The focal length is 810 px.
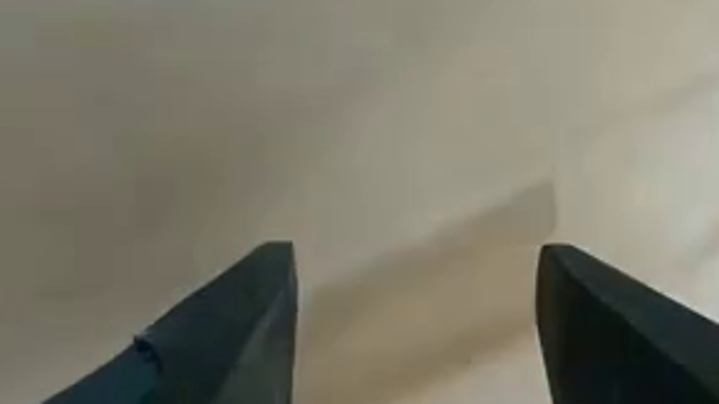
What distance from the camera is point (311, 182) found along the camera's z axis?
12.3 cm

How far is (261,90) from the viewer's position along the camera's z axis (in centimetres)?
11.4

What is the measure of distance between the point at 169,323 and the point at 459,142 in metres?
0.070

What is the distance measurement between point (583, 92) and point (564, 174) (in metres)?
0.016

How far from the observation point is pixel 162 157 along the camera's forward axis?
108 mm

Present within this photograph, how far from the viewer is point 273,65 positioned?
0.372ft

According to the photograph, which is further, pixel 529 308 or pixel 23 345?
pixel 529 308

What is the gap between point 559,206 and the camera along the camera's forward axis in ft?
0.506

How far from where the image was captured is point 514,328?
16.0 cm

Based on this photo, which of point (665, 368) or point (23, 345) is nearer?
point (665, 368)

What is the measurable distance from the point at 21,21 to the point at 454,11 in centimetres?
6.5

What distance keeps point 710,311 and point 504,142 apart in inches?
3.49

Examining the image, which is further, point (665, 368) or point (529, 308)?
point (529, 308)

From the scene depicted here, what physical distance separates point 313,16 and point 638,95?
0.076m

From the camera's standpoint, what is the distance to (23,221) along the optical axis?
10.1cm

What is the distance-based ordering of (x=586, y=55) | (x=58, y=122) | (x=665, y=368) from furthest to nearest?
1. (x=586, y=55)
2. (x=58, y=122)
3. (x=665, y=368)

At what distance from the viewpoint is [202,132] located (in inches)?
4.36

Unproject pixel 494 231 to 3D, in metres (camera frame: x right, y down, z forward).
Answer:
(0.025, 0.005, 0.147)

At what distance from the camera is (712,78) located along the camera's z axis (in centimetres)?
16.9

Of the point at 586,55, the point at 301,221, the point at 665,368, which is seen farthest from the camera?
the point at 586,55

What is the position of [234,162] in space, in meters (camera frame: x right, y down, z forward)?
(-0.018, -0.006, 0.115)

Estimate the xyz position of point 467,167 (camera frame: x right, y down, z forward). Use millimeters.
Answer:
(18, -6, 138)

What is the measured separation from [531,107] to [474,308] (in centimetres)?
3.9
